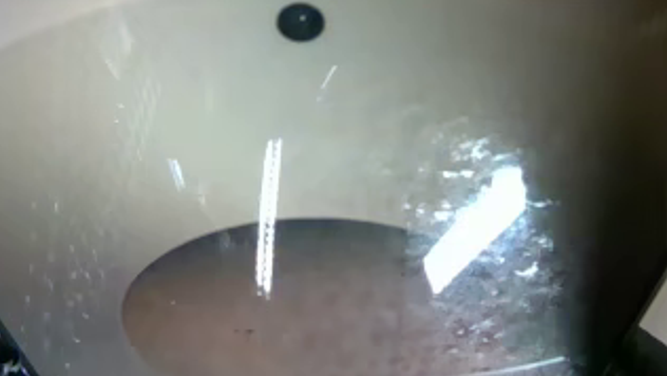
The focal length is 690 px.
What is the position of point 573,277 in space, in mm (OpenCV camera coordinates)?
(26, 9, 74)

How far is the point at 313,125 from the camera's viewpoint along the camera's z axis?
2.36 inches

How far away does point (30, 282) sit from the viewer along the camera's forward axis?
0.247 feet

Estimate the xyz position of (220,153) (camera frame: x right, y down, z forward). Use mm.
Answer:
(-10, -3, 62)

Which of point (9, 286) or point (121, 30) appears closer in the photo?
point (121, 30)

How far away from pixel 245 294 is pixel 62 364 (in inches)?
1.13

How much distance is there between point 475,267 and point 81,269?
0.136 ft

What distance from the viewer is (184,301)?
77 mm

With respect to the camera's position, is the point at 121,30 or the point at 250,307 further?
the point at 250,307

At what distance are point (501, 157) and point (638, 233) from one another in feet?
0.062

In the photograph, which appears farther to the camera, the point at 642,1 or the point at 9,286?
the point at 9,286

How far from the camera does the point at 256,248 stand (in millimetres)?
71

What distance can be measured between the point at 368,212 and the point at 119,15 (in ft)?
0.096

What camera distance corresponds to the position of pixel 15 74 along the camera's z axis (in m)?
0.056

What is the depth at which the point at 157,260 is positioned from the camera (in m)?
0.073

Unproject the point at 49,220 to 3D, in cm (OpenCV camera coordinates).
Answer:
(-2.8, 0.3, 6.9)

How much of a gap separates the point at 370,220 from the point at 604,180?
23 mm

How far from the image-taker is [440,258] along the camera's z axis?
72 millimetres

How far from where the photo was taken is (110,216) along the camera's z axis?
0.068 m

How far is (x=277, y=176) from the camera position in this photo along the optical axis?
64 millimetres

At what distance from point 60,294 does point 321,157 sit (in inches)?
1.38
